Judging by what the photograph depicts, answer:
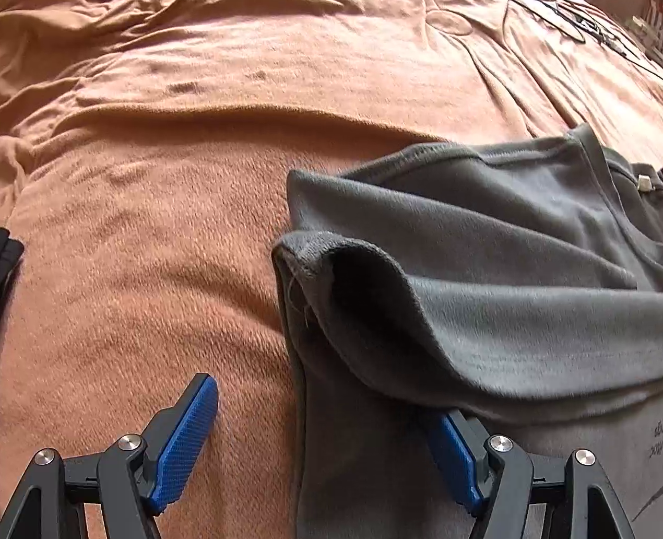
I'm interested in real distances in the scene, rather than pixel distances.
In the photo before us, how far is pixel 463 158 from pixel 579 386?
11.9 centimetres

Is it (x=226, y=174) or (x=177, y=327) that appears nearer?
(x=177, y=327)

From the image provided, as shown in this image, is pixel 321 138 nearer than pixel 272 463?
No

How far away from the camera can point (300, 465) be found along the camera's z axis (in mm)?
105

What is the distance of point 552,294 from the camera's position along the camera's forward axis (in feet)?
0.396

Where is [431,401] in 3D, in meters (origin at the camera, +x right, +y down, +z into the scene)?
(0.034, 0.043, 0.097)

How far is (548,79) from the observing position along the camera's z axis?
0.726 feet

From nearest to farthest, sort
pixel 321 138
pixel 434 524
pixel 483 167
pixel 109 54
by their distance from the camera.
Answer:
pixel 434 524, pixel 483 167, pixel 321 138, pixel 109 54

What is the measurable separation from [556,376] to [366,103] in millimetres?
189

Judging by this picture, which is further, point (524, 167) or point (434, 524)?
point (524, 167)

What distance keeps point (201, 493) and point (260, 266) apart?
10.2 centimetres

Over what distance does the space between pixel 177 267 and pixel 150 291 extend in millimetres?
18

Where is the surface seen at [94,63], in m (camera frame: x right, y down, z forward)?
(-0.280, -0.260, 0.250)

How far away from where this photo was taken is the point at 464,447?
2.90 inches

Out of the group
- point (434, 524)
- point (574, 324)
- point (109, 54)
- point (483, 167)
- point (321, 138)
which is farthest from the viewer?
point (109, 54)

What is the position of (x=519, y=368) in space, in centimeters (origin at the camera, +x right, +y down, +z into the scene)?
(7.4, 3.7, 10.5)

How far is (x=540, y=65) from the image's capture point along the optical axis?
0.766ft

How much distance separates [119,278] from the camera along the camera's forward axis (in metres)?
0.136

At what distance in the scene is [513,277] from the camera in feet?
0.423

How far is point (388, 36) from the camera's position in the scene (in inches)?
9.65

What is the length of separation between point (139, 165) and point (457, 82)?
0.791ft

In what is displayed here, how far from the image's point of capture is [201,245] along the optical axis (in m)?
0.142

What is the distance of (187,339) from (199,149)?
0.114m
